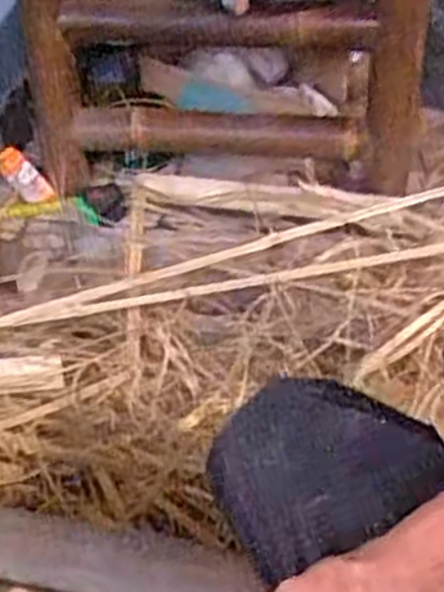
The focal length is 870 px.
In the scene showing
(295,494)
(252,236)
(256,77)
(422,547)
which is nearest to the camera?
(422,547)

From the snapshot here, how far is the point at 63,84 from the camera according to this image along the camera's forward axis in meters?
1.394

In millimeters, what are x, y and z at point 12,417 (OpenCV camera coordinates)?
(-248, 142, 1051)

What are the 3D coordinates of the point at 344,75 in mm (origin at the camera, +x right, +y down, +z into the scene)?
(231, -418, 1621)

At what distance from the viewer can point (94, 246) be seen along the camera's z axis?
132.0 cm

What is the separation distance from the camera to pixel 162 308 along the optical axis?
1215 mm

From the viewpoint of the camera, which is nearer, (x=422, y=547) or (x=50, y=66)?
(x=422, y=547)

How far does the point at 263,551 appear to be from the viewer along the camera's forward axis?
630 mm

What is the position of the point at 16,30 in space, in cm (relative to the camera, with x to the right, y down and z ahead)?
(-33.8, -43.6, 139.8)

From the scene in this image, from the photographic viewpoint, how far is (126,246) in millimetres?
1314

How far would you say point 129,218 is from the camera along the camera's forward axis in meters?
1.376

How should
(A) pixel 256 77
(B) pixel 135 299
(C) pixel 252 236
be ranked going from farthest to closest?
1. (A) pixel 256 77
2. (C) pixel 252 236
3. (B) pixel 135 299

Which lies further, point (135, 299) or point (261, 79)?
point (261, 79)

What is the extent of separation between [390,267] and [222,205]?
1.042ft

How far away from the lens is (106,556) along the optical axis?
65.5cm

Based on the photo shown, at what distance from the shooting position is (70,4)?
1237 mm

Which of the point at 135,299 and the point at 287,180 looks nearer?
the point at 135,299

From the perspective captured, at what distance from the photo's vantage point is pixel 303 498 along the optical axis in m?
0.625

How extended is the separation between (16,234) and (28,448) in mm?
455

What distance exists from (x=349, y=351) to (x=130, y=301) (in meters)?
0.301

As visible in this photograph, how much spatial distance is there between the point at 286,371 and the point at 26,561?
1.852ft

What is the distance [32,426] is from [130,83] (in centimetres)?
62.0

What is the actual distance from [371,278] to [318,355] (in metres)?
0.137
